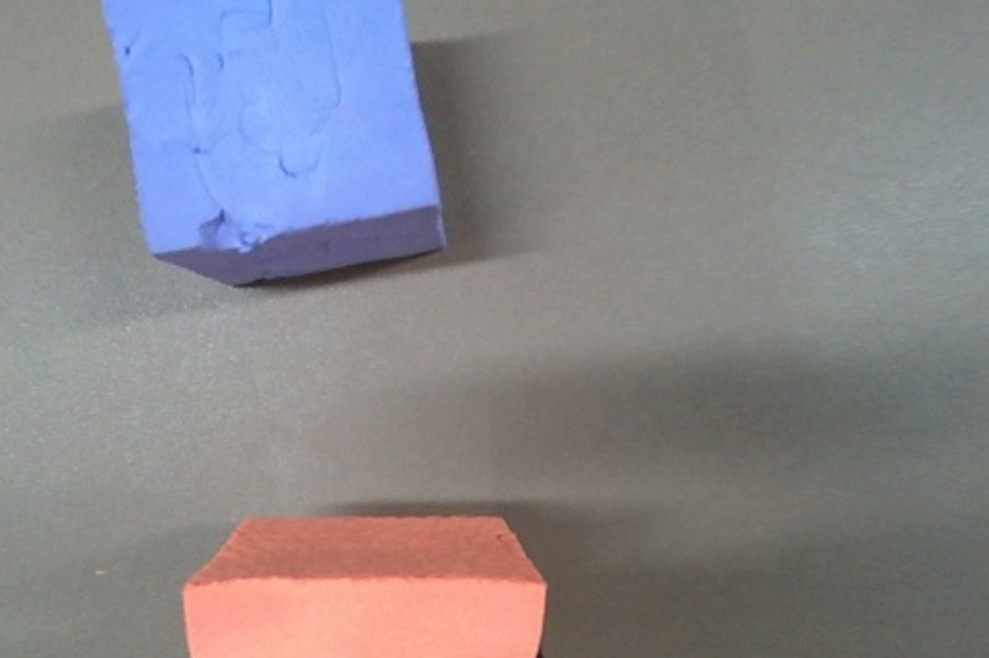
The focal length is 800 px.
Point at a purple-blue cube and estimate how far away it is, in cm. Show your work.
Pixel: (274, 91)
Edges: (127, 137), (417, 85)
Size in pixels = sqrt((417 - 127)^2 + (137 - 85)^2) = 295 px
Real size: about 6.0 cm
Depth = focal length * real size / size in pixels = 800 * 6.0 / 295 = 16.3 cm
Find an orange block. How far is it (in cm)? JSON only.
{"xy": [362, 605], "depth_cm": 12.5}
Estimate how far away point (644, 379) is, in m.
0.22
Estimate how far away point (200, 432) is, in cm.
22.4
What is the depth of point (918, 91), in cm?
21.1
